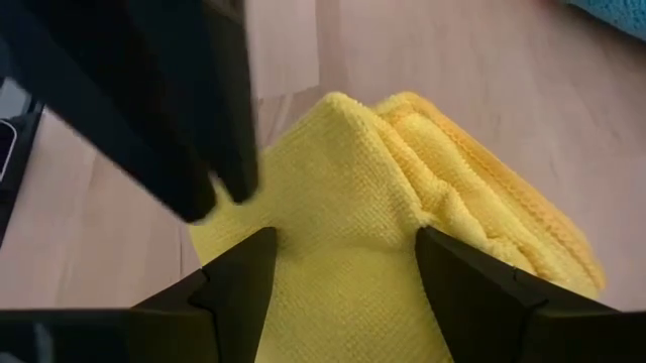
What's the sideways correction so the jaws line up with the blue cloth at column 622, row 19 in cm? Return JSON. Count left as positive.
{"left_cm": -10.4}
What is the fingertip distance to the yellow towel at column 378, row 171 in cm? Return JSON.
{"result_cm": 2.4}
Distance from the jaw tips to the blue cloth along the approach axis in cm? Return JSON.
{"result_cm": 4.2}
